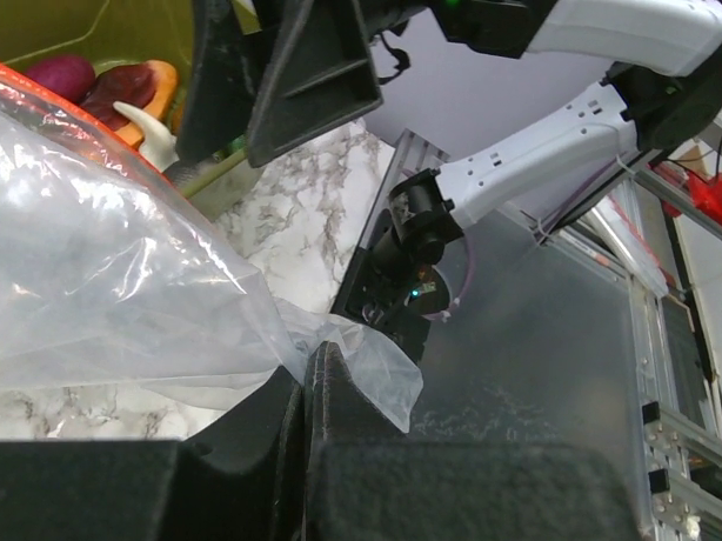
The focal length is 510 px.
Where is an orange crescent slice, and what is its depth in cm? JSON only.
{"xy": [159, 85], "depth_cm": 59.8}
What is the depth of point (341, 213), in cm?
70.5
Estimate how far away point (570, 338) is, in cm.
78.5
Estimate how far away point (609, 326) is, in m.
0.851
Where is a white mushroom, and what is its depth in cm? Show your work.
Location: (149, 120)
Opposite edges: (115, 102), (175, 162)
Span in pixels = √((175 − 115)² + (162 − 102)²) = 85 px
Real span ≈ 8.9 cm
Depth = focal length × real span / span in pixels = 510 × 8.9 / 85 = 53.4 cm
